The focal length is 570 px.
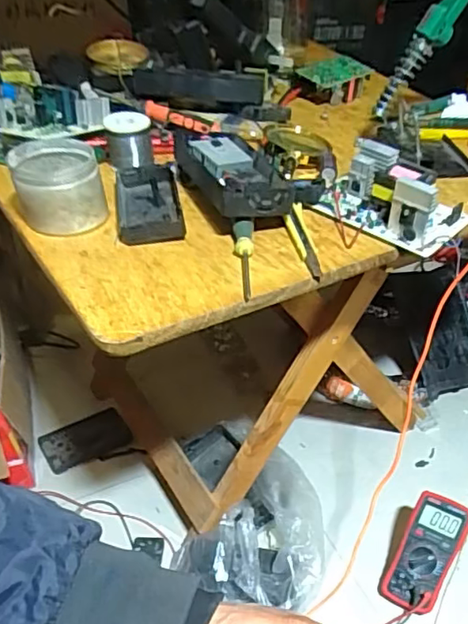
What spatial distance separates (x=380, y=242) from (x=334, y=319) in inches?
6.46

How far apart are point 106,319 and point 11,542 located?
0.771 ft

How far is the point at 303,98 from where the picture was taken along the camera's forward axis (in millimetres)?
913

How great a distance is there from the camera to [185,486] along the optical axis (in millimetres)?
898

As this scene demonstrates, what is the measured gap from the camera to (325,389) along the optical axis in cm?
116.1

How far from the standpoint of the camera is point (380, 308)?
1.337 metres

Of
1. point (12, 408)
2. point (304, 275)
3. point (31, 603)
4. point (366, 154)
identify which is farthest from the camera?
point (12, 408)

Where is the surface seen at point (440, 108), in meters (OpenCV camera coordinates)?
(0.309, -0.288, 0.888)

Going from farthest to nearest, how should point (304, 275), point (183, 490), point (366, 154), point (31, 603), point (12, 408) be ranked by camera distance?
point (12, 408)
point (183, 490)
point (366, 154)
point (304, 275)
point (31, 603)

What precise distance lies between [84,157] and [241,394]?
68.2cm

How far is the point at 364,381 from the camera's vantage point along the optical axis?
3.045ft

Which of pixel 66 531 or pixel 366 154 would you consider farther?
pixel 366 154

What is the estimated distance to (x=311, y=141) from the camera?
2.501 ft

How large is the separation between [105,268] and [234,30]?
46.7 cm

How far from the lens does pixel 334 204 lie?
667mm

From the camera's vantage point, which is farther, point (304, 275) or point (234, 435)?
point (234, 435)

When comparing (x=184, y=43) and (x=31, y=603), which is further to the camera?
(x=184, y=43)

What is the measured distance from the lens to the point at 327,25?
5.468 feet

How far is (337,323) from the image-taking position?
0.765m

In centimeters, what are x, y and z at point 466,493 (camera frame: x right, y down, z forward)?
(43.4, 33.5, 96.9)

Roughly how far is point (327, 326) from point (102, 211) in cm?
30.9

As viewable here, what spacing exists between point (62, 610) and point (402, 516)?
2.550 feet

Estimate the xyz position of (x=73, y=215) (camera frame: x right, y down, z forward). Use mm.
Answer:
(-153, -86, 627)
